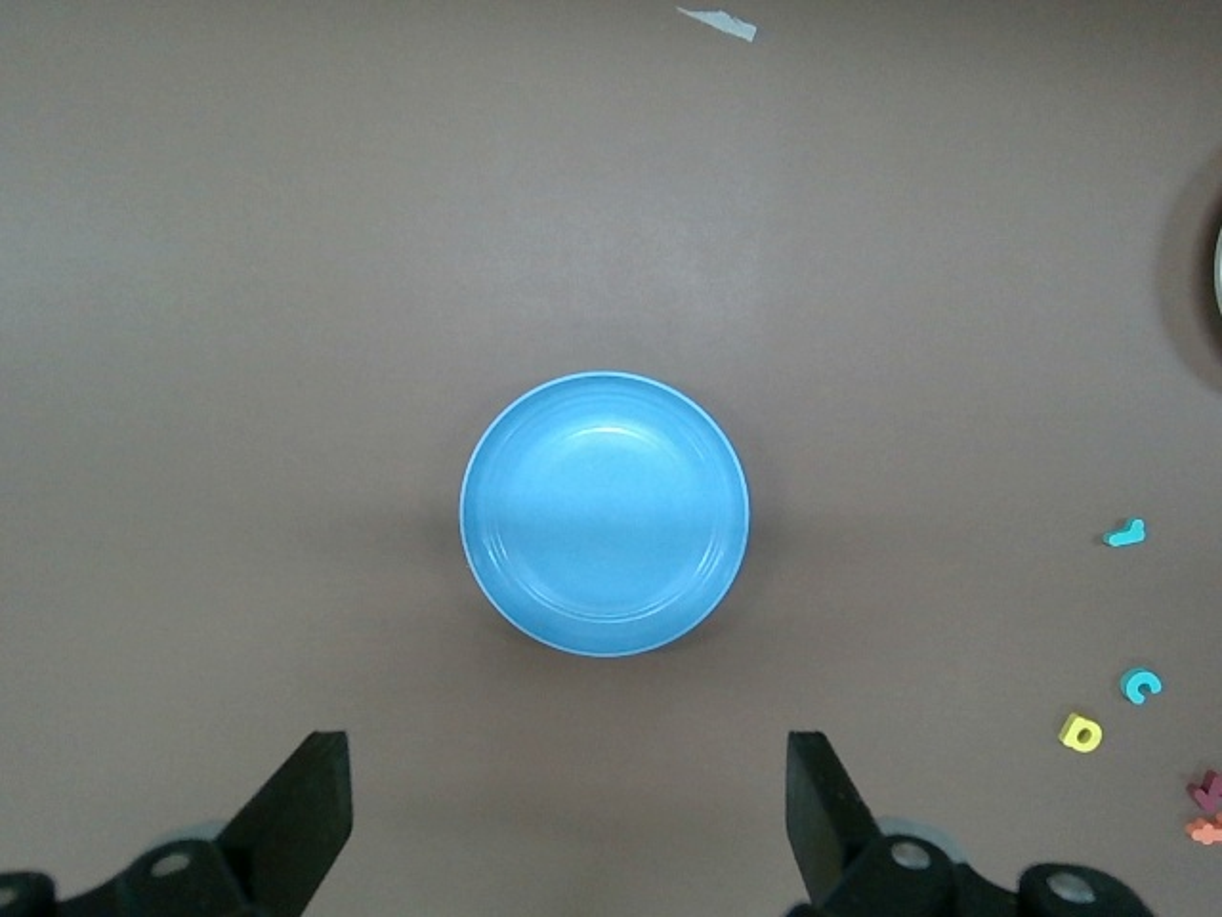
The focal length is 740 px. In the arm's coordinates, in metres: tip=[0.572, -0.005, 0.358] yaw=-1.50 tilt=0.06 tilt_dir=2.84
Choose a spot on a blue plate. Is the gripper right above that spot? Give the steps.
Blue plate: at (604, 511)
Spot straight below the gripper: (614, 479)
Gap right in the image ≈ -0.008 m
Gap up in the image ≈ -0.023 m
Image right, in the arm's axes = (cos(yaw), sin(yaw)) = (cos(-1.50), sin(-1.50)) = (0.071, -0.997)
Image up, in the arm's axes = (-sin(yaw), cos(yaw)) = (0.997, 0.071)
Move = gap right * image right + gap up * image up = -0.008 * (0.071, -0.997) + (-0.023) * (0.997, 0.071) = (-0.023, 0.006) m
Target = tip + move = (0.572, -0.005) + (-0.023, 0.006) = (0.549, 0.001) m
Distance to move = sqrt((-0.023)^2 + 0.006^2) = 0.024 m
Lined up (within 0.02 m)? 0.024 >= 0.02, so no
